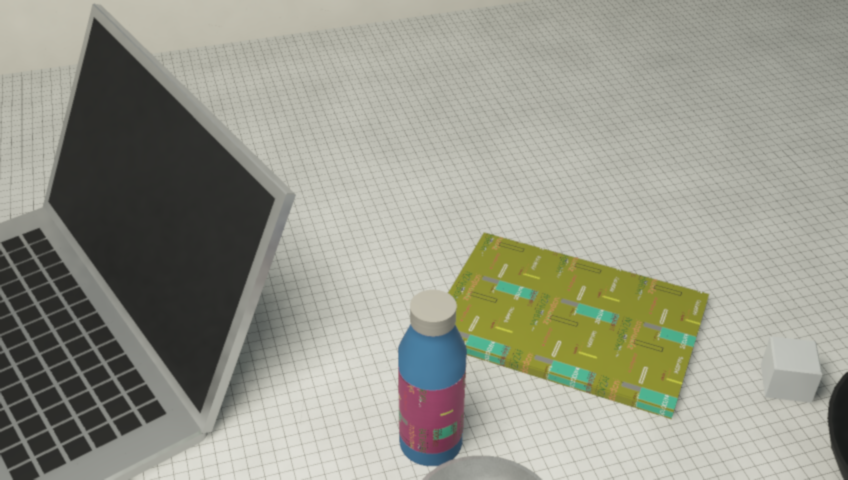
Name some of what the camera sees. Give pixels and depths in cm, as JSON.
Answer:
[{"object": "block", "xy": [791, 369], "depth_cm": 74.4}, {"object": "book", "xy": [578, 322], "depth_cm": 81.4}]

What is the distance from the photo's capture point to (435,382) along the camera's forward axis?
2.158 ft

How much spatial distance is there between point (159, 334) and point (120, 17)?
1.626 feet

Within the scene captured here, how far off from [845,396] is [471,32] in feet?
2.15

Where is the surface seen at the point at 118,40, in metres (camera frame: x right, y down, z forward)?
(-0.248, -0.162, 0.813)

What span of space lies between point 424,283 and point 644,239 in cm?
20.9

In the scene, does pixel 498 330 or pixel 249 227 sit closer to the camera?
pixel 249 227

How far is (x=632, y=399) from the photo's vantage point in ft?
2.47

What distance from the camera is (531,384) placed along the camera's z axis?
776 millimetres

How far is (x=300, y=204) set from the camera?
0.94 metres

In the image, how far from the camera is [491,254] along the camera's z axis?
0.88m

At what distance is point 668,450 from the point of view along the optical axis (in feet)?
2.39

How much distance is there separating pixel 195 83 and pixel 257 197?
1.583 feet

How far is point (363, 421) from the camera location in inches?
29.40

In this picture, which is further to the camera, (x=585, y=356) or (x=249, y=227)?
(x=585, y=356)

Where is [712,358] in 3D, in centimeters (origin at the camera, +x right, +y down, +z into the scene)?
(23.0, 9.4, 79.8)

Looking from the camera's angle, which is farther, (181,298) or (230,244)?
(181,298)

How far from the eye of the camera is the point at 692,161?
3.287 ft
